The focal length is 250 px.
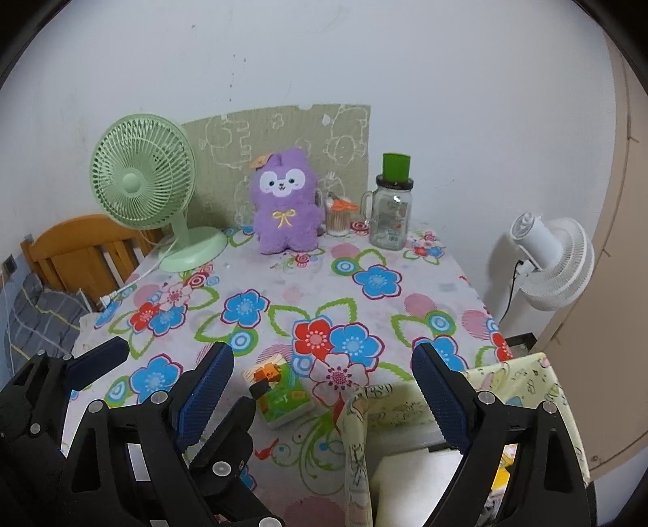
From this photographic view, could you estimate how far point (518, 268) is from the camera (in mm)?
525

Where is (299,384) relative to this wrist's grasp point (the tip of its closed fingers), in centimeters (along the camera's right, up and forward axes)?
(-2.4, -7.4, 11.3)

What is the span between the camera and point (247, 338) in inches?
12.70

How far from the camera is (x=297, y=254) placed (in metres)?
0.486

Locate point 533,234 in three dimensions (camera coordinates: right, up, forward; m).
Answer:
(0.518, 0.107, 0.442)

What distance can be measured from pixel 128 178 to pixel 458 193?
722mm

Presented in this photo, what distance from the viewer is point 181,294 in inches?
15.68

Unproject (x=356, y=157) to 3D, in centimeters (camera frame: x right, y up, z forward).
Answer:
(7.8, 27.2, 51.3)

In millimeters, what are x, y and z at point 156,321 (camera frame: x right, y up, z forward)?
(-275, -73, 344)

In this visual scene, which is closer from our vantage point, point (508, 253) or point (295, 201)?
point (295, 201)

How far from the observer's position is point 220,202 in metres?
0.565

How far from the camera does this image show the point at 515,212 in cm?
57.8

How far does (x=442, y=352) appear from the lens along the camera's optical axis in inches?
11.43

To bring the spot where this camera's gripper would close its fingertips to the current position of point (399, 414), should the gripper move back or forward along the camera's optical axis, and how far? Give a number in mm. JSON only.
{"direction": "forward", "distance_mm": 48}

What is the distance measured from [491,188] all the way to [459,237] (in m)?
0.178

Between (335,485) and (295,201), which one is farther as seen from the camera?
(295,201)

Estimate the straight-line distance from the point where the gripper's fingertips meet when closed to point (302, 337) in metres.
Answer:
0.202

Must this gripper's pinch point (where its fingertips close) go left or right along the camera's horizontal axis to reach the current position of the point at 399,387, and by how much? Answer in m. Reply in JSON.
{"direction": "right", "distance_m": 0.054}

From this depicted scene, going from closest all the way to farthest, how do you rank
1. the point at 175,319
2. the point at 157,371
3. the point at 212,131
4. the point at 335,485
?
the point at 335,485
the point at 157,371
the point at 175,319
the point at 212,131

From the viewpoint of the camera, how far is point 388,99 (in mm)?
428

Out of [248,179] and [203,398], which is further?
[248,179]

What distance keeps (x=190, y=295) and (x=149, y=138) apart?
0.277 metres

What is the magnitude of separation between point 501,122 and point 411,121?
273 mm

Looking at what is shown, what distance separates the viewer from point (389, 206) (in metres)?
0.437

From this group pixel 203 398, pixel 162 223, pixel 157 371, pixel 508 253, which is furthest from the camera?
pixel 508 253

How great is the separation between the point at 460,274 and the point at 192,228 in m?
0.648

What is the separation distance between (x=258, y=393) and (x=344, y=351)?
0.121 meters
